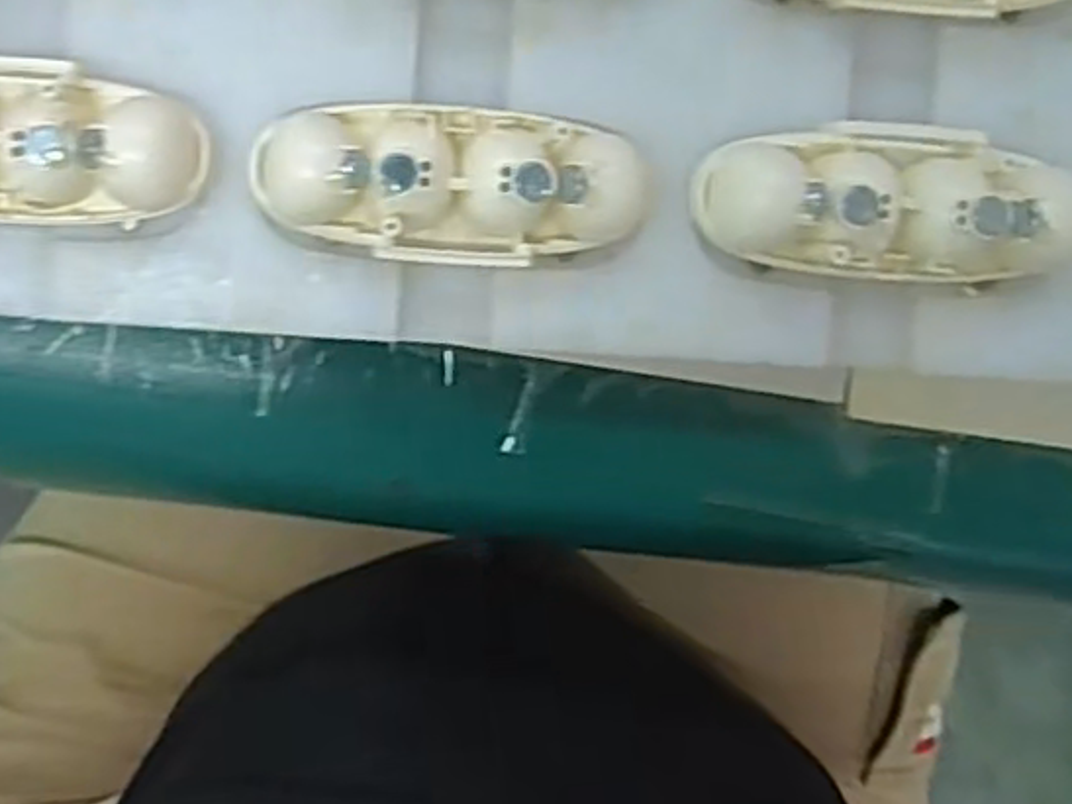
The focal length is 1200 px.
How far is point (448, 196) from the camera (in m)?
0.185
